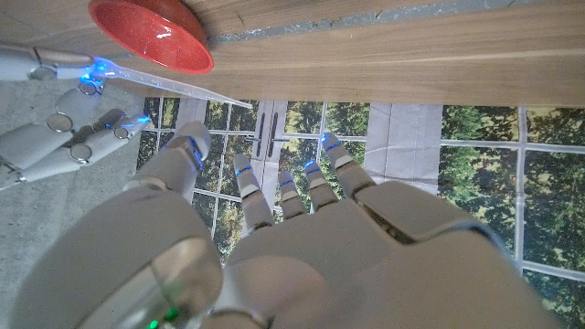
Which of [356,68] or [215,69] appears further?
[215,69]

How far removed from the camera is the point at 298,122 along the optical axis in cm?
57.8

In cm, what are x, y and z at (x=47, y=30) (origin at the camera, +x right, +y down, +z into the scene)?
(-54.2, -28.8, 46.4)

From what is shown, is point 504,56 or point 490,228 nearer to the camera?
point 504,56

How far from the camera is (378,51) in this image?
31.9 centimetres

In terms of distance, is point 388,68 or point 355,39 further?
point 388,68

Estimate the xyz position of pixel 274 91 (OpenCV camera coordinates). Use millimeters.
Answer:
(-36, -194, 556)

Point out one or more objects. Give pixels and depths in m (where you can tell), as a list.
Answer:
- pipette (169,82)
- red bowl (150,34): 0.350 m

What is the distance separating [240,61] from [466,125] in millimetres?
485

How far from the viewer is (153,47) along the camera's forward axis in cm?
36.4

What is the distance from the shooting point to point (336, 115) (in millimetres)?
535

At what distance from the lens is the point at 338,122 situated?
53.1 cm

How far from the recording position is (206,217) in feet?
2.26

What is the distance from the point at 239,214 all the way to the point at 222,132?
262 mm

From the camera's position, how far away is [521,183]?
37.7 centimetres

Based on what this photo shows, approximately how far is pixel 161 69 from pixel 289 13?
444mm

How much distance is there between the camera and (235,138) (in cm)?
66.8

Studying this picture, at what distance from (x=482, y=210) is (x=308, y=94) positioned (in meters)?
0.43
